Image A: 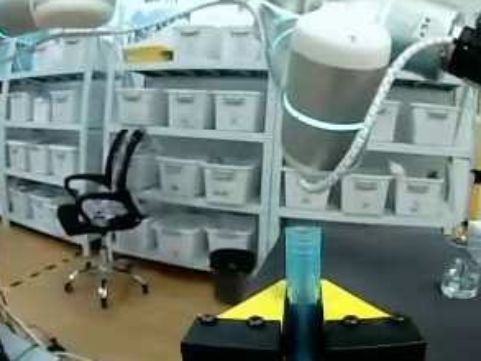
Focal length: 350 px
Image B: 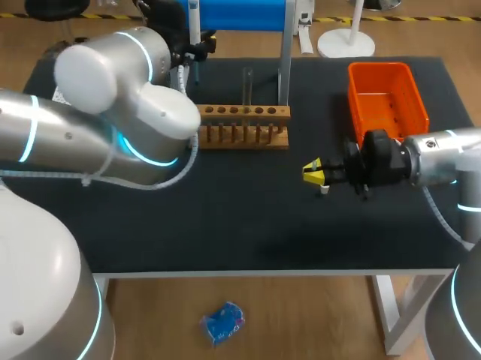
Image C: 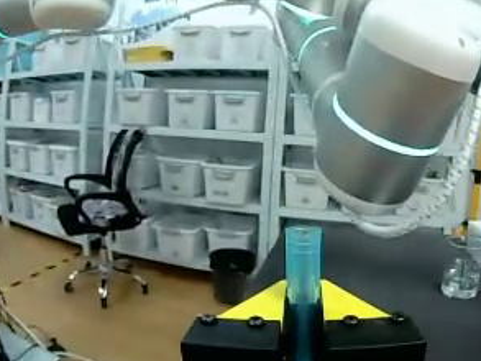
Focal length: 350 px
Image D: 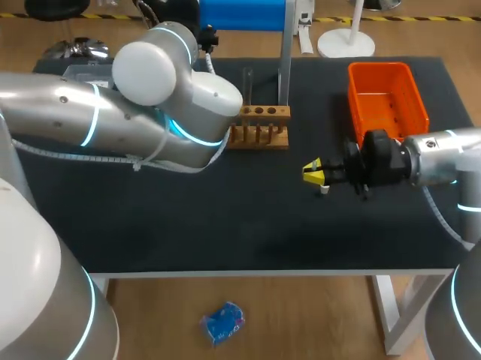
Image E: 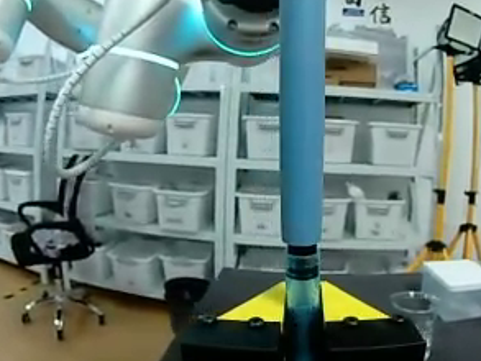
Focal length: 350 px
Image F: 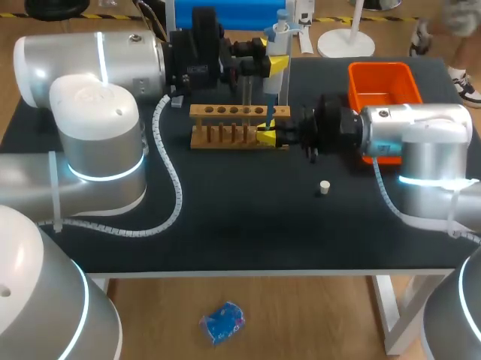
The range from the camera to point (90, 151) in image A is 2.42 m.
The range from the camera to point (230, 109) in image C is 2.01 m.
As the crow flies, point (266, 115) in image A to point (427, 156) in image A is 1.10 m.
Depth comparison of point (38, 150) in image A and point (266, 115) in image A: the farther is point (38, 150) in image A.
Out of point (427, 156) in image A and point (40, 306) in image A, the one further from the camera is point (427, 156) in image A.
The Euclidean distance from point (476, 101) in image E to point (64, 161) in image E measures 2.65 m.
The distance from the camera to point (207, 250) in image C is 2.21 m.
